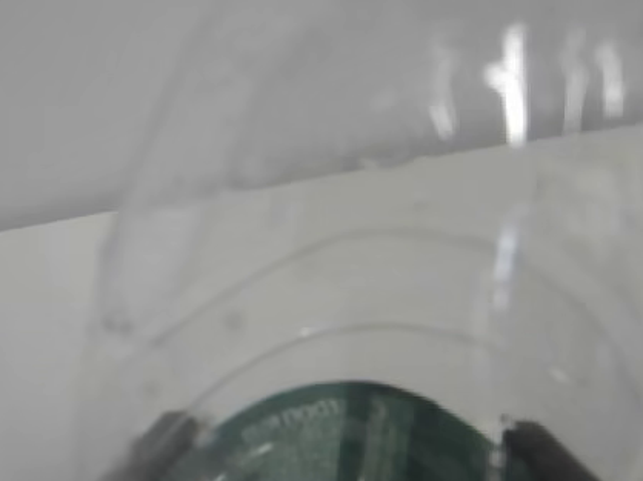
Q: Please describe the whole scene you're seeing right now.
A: A transparent, bottle-like object fills most of my blurry view, with bright reflections near its upper right. Behind it are a plain pale surface and a greyer area above. At the bottom there is a dark green rounded shape with faint lettering, between two dark gripper tips.
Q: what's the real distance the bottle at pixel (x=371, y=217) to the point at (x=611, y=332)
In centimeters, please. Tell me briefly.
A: About 11.4 cm.
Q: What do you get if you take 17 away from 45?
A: 28
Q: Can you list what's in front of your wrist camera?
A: A clear container, a dark green round object, dark gripper tips, a pale surface
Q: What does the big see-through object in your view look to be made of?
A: It looks like clear plastic, though it could be glass.
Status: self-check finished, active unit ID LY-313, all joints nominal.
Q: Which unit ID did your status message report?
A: LY-313
